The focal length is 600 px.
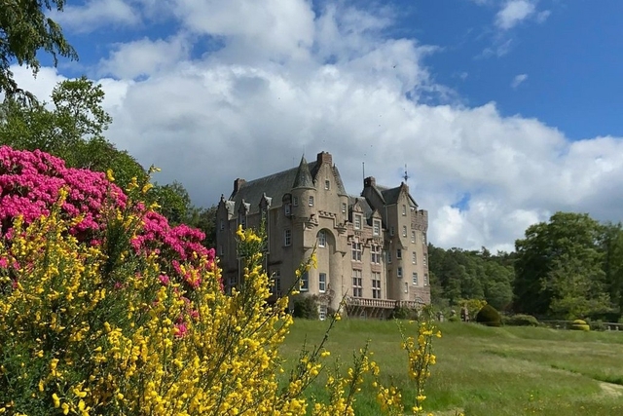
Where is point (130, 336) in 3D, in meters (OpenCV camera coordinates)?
(-1.42, 1.01, 4.69)

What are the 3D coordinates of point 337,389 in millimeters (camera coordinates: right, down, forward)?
(249, 1747, 5770)

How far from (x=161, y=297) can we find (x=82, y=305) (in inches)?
24.7

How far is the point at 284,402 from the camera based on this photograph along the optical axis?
492 cm

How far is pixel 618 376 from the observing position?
20.8m

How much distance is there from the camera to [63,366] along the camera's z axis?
4.44 m

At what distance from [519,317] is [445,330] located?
16725 mm

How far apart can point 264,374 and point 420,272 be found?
57.7m

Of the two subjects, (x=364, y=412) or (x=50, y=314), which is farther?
(x=364, y=412)

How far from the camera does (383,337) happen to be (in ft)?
122

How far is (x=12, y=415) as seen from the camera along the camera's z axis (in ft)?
14.0

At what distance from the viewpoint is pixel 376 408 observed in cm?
1142

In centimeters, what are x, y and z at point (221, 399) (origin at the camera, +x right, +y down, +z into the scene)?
(-62, 132, 412)

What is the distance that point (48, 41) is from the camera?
1641 centimetres

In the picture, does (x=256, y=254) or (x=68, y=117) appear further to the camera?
(x=68, y=117)

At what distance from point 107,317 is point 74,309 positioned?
257mm

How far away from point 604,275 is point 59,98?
2486 inches

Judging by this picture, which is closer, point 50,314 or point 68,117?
point 50,314

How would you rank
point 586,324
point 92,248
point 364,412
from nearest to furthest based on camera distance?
point 92,248 < point 364,412 < point 586,324

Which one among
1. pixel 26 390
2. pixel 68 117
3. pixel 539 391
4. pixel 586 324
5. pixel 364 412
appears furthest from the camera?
pixel 586 324

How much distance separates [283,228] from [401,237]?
544 inches

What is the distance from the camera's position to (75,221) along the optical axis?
6.22 m

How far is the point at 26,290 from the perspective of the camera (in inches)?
185
